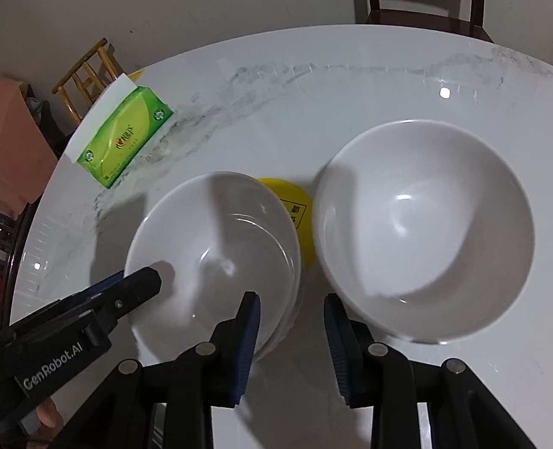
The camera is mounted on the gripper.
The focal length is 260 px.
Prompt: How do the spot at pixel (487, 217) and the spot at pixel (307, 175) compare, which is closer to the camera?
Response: the spot at pixel (487, 217)

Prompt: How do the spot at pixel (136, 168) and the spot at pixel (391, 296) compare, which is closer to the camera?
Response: the spot at pixel (391, 296)

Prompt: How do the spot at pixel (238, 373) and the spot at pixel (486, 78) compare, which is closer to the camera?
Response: the spot at pixel (238, 373)

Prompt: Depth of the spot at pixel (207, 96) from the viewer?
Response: approximately 0.300 m

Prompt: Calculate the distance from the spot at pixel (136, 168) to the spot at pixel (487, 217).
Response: approximately 0.356 m

